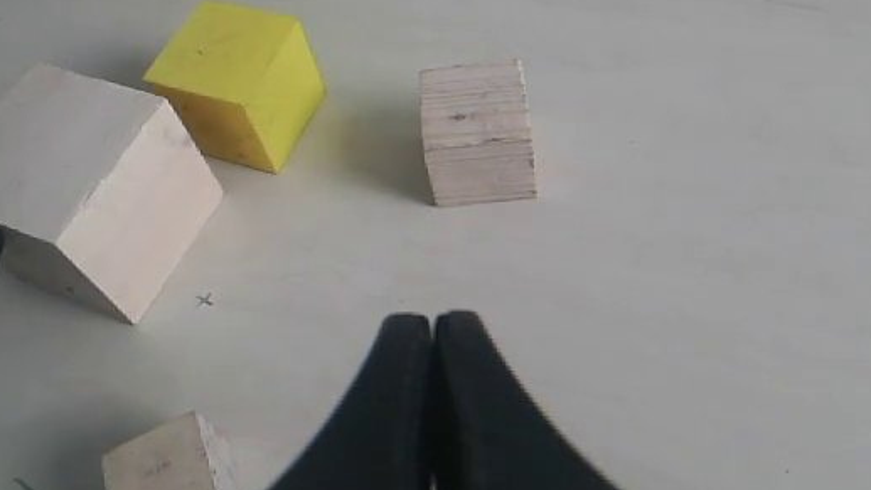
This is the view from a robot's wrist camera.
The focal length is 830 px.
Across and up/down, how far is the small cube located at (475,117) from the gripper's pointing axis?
Right 1.0 inches, then down 1.9 inches
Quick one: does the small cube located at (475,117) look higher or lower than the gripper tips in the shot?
Higher
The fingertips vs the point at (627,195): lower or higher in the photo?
Lower
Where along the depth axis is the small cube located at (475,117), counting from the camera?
15.1 inches
